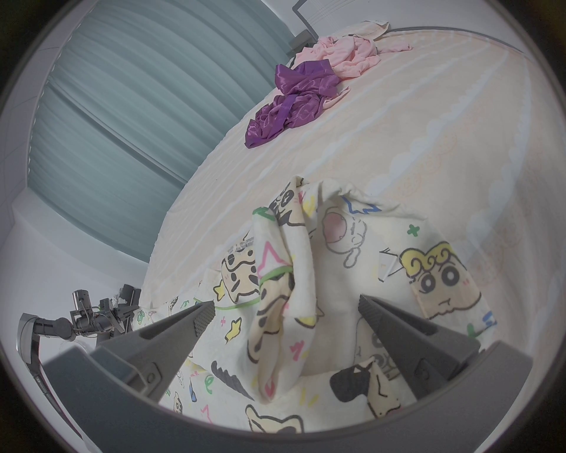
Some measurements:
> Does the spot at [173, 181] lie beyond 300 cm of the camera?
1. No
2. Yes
1.
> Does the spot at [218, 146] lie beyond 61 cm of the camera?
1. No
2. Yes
2.
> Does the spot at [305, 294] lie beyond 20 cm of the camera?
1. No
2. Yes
1.
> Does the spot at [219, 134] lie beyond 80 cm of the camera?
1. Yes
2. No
1.
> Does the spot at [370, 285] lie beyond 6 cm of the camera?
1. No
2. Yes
2.
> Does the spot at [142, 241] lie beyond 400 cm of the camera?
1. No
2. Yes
1.
